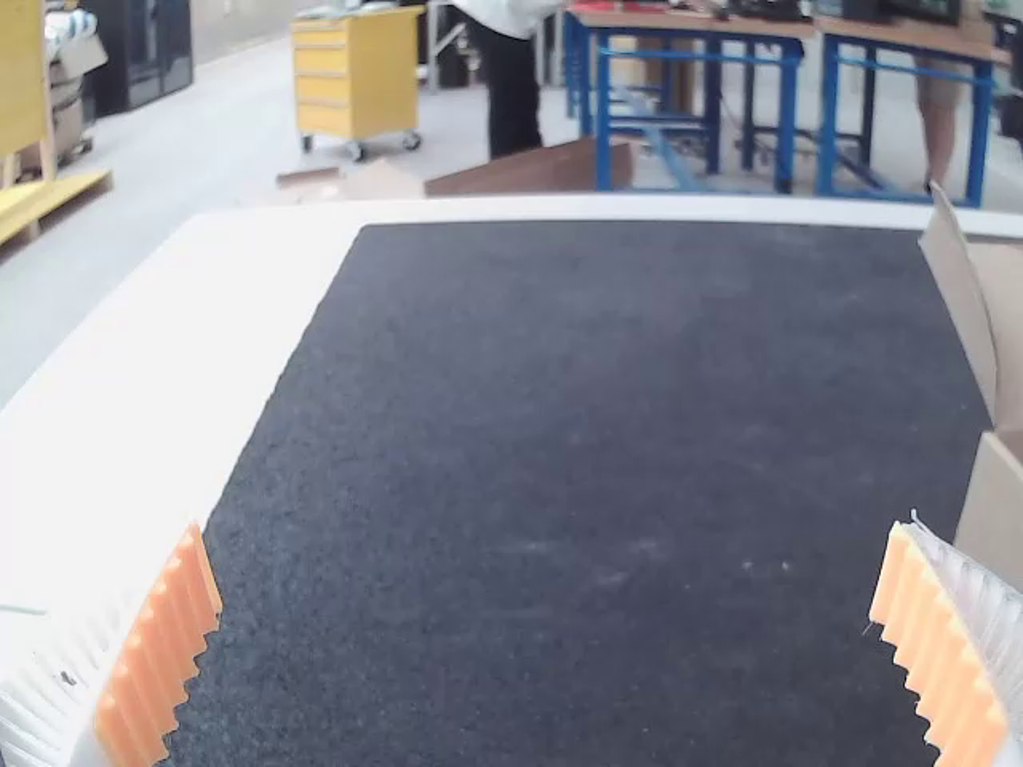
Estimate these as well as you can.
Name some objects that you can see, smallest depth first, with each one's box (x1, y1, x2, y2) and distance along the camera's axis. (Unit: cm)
1. cardboard box: [921, 189, 1023, 590]; 36.2 cm
2. black mat: [173, 224, 986, 767]; 48.4 cm
3. blue metal workbench: [815, 19, 997, 208]; 272.4 cm
4. cardboard box: [277, 137, 633, 205]; 319.3 cm
5. yellow wooden pallet: [0, 171, 112, 244]; 376.4 cm
6. yellow tool cabinet: [291, 8, 422, 161]; 416.3 cm
7. cardboard box: [51, 35, 107, 81]; 476.5 cm
8. cardboard box: [19, 97, 85, 171]; 494.0 cm

